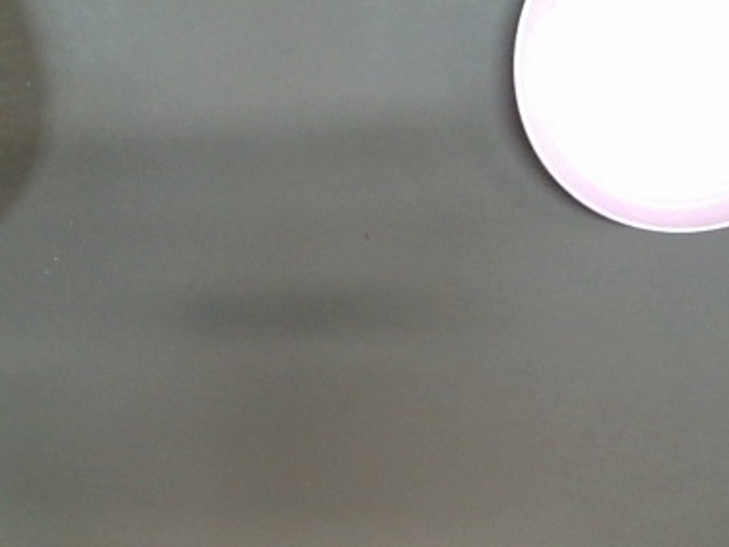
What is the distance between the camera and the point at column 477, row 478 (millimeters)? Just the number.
540

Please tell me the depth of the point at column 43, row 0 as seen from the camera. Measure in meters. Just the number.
0.496

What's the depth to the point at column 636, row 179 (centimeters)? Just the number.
45.0

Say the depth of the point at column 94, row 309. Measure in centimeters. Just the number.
55.6

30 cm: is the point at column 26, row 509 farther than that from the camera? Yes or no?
Yes

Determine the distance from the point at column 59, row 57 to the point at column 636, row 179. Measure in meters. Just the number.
0.377

